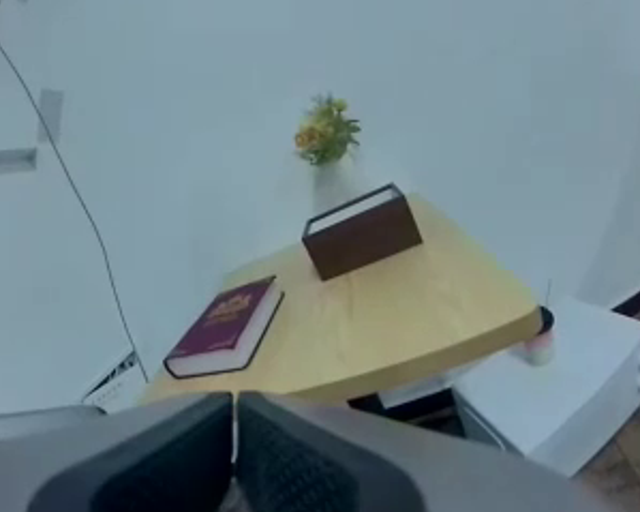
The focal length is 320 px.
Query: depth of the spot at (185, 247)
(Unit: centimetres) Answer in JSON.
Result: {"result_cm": 95.7}
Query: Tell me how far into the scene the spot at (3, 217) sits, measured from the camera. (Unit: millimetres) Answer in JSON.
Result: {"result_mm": 656}
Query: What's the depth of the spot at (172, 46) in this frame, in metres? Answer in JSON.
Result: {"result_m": 0.763}
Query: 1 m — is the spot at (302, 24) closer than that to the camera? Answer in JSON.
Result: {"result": true}
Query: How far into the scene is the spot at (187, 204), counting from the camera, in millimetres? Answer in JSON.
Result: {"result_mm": 913}
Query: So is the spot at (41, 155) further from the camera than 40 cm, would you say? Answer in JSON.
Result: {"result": true}
